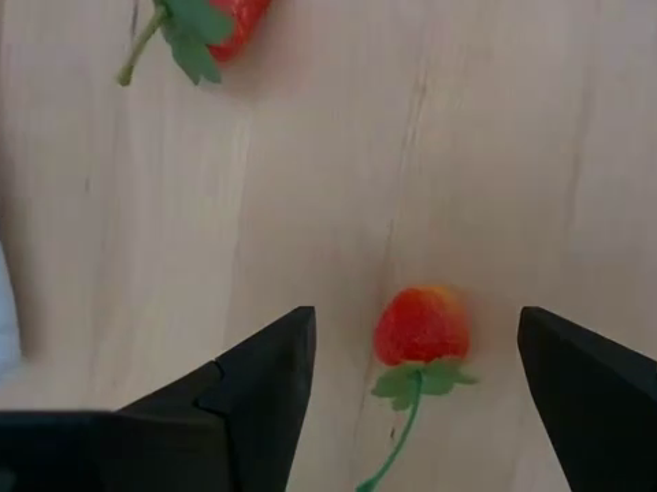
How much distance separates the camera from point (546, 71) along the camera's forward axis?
0.12 metres

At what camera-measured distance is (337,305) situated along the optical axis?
0.14 m

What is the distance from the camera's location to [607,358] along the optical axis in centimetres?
7.1

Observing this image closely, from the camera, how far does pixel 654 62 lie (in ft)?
0.37

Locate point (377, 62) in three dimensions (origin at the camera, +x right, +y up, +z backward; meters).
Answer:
(0.015, 0.055, -0.132)

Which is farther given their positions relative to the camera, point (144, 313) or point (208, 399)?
point (144, 313)

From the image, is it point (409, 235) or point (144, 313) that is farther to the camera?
point (144, 313)

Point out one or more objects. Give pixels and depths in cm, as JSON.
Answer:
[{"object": "red strawberry", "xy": [420, 325], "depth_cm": 12.2}]

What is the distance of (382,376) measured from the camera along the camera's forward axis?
0.14 meters

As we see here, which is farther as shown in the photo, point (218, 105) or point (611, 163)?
point (218, 105)

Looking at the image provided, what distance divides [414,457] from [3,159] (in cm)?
17.6

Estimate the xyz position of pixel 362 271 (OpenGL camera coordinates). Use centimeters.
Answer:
(1.1, -0.8, -13.6)

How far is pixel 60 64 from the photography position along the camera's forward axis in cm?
16.0

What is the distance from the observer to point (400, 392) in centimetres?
13.5

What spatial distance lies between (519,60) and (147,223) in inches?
5.02

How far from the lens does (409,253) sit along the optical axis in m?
0.13

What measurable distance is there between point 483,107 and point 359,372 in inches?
3.47

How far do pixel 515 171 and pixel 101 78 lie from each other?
13.8cm
